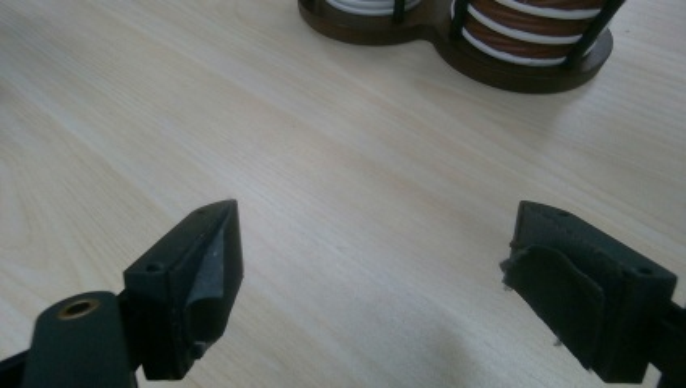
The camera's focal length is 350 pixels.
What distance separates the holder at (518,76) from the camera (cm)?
19.3
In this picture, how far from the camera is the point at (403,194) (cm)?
16.1
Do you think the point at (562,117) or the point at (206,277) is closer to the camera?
point at (206,277)
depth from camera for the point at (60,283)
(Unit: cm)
13.9
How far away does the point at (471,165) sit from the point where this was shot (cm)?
16.9
